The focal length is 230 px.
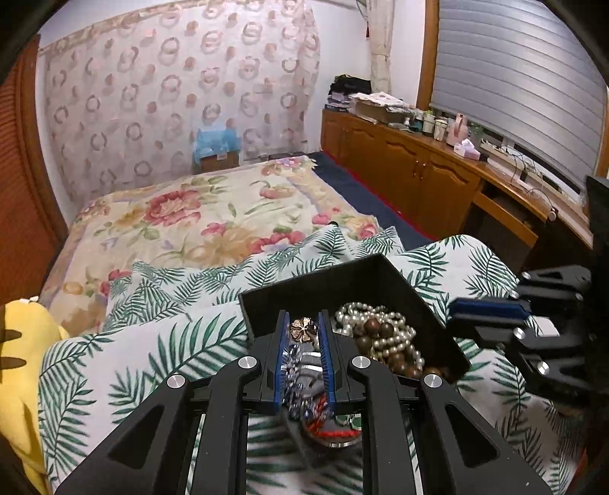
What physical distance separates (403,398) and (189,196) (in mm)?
1081

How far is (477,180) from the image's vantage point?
913 millimetres

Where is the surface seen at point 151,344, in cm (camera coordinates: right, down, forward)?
(-14.2, 7.9, 17.3)

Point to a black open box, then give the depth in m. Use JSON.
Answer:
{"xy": [343, 279], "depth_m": 0.195}

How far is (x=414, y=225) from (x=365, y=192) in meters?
0.58

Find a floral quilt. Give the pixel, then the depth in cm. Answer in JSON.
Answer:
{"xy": [212, 212], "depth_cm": 85.0}

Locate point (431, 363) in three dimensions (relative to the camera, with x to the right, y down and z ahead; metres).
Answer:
(0.103, 0.084, 0.156)

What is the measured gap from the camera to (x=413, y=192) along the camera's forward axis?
1.32m

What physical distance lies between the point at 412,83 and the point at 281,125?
1177 millimetres

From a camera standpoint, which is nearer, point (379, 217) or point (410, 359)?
point (410, 359)

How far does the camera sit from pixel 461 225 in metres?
1.09

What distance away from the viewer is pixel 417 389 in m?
0.07

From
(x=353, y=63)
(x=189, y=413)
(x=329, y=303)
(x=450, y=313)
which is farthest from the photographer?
(x=353, y=63)

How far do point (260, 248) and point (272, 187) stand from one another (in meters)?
0.44

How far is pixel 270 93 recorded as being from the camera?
1.54m

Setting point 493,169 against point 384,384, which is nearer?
point 384,384

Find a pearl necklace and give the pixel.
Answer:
[394,341]

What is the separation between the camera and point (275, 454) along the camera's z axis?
12.4cm

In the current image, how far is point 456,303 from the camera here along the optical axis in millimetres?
125

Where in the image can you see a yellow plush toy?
(19, 343)

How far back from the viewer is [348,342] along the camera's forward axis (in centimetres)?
9.7

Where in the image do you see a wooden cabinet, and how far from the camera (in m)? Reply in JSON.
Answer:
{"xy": [424, 179], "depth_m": 1.217}
